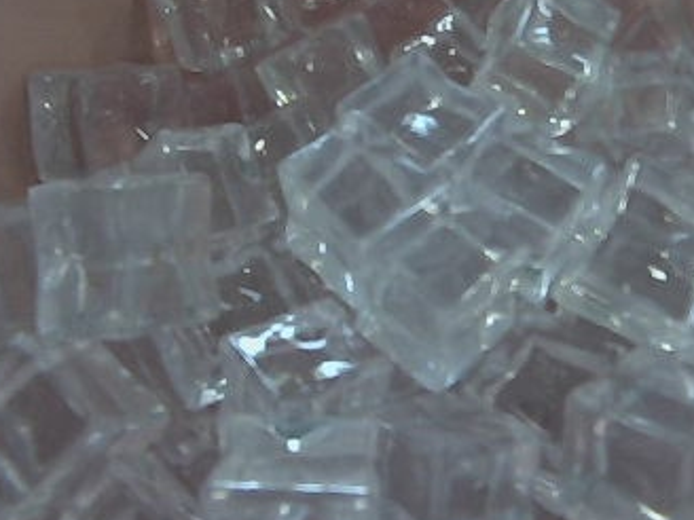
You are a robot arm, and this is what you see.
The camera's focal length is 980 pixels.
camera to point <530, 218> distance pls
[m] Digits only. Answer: 0.176
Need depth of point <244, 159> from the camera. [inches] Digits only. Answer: 7.5
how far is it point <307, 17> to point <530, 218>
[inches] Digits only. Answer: 2.8
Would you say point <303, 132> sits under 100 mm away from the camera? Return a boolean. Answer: False
